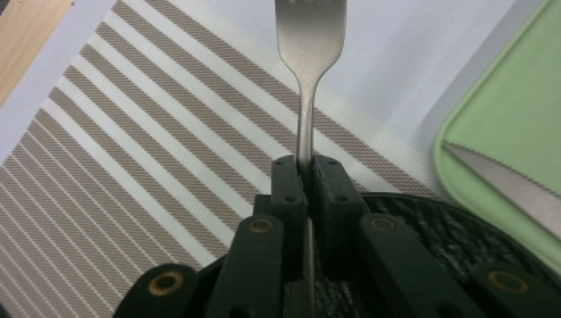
1. Okay, pixel (143, 178) versus the fork @ (307, 45): which one's closer to the camera?
The fork @ (307, 45).
2. What's the distance to pixel (303, 31) from the camera position?
About 9.3cm.
3. Work out whether pixel (364, 184) or pixel (27, 69) is the more distant one.
Pixel (27, 69).
4. Distance of pixel (221, 249) relative to the fork @ (307, 45)?
About 15.8cm.
5. the depth at pixel (215, 29)?
About 21.7cm.
6. Depth reading at pixel (84, 240)?
About 22.9cm.
